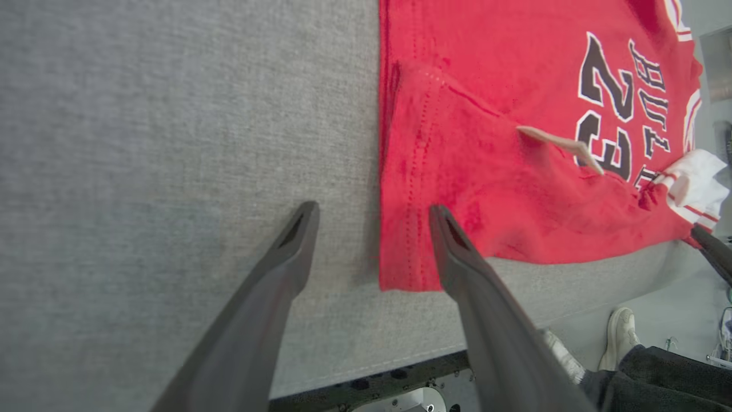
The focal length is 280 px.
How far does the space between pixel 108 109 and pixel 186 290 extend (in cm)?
5.8

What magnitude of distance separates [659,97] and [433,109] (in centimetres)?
25.9

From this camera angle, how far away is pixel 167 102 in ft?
0.259

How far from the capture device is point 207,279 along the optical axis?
9.0 cm

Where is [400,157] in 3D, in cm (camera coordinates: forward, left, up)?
(11.2, -1.4, 1.6)

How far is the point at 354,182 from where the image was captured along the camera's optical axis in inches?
4.31

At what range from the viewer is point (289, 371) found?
110 mm

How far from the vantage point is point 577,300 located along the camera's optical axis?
0.697 feet

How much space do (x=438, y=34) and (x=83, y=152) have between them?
0.133 meters

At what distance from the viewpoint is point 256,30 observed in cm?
8.8

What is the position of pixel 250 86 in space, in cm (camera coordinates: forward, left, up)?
(8.9, 3.7, 3.6)

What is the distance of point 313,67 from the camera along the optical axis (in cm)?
9.7

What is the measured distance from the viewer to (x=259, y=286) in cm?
6.8

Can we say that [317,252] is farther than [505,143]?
No

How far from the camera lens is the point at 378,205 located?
0.117m

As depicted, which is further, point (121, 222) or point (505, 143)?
point (505, 143)

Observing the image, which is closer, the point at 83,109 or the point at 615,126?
the point at 83,109

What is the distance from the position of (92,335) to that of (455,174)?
13.9 centimetres

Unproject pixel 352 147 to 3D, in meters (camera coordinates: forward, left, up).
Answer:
(0.107, 0.005, 0.019)

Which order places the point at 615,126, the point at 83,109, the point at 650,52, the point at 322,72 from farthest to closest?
the point at 650,52
the point at 615,126
the point at 322,72
the point at 83,109

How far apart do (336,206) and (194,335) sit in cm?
6.5

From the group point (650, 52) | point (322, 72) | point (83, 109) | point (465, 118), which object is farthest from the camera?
point (650, 52)

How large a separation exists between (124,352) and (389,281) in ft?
0.302
